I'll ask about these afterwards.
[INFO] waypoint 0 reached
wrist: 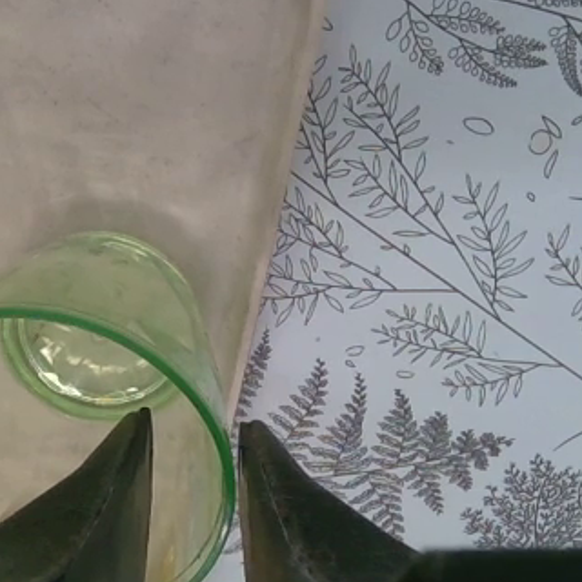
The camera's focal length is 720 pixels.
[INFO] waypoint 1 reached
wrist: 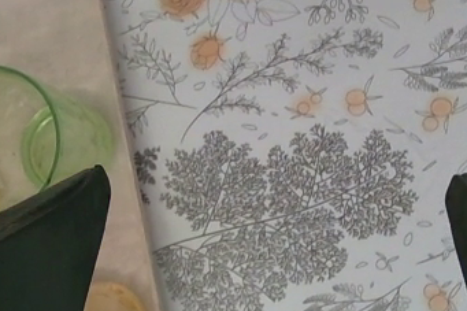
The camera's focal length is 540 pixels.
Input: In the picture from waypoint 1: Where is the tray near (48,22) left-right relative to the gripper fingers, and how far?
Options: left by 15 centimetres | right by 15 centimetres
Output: left by 15 centimetres
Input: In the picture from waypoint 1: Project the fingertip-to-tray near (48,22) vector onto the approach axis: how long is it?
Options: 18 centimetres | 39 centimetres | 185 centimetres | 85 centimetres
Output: 18 centimetres
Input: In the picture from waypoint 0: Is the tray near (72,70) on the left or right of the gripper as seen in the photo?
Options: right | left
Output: left
